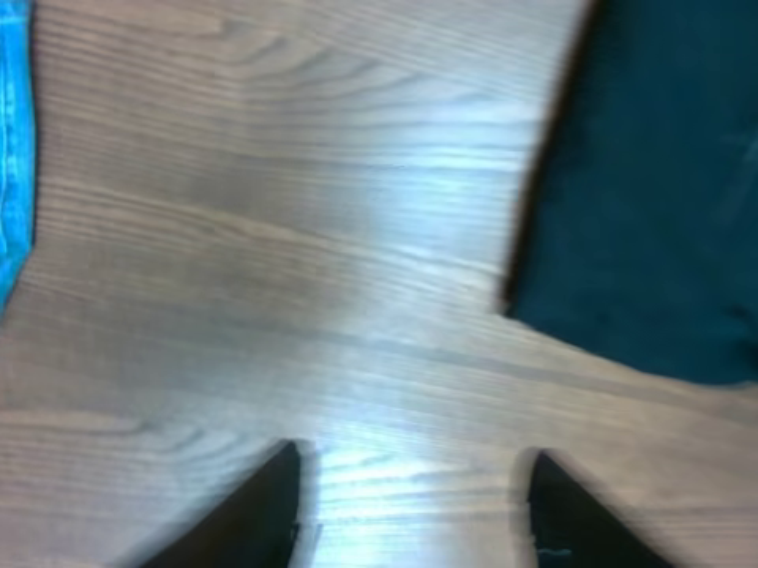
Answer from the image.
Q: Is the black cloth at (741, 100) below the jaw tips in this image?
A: no
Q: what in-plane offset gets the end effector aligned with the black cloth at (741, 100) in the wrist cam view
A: right 24.1 centimetres / up 2.9 centimetres
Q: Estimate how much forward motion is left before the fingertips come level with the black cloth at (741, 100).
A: 33.3 centimetres
